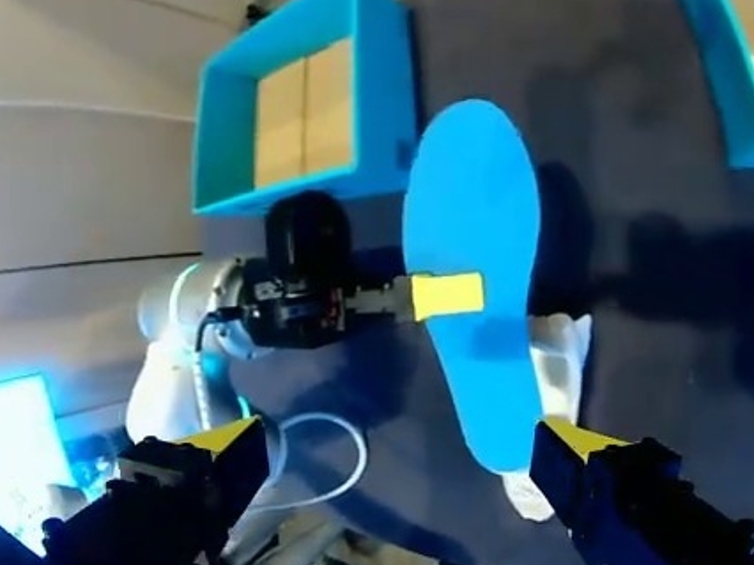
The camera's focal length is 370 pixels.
[request] Estimate the insole's real width, not how big it looks in the image. Roughly is fine.
[reply] approx. 68 millimeters
[request] How far is the shoe at column 553, row 369 from the insole at column 473, row 259? Roughly is fine.
[reply] approx. 212 millimeters
[request] If you measured from the camera, would the shoe or the insole be closer?
[reply] the insole
